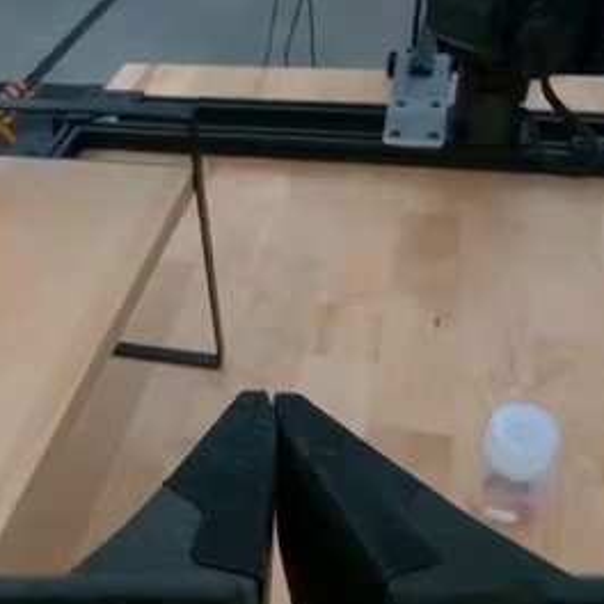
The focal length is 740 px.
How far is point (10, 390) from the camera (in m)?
0.280
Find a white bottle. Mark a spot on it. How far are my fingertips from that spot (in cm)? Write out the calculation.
Where the fingertips would meet: at (273, 436), depth ≈ 11.0 cm
White bottle: at (522, 440), depth ≈ 34.9 cm
Ahead = object depth - fingertip depth = 34.9 - 11.0 = 23.9 cm
Right of the fingertips ≈ 14.0 cm
Down from the fingertips ≈ 4.4 cm
Total distance = √(ahead² + right² + down²) = √(23.9² + 14.0² + 4.4²) = 28.0 cm
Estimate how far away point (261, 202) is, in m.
0.610
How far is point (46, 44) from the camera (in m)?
2.975
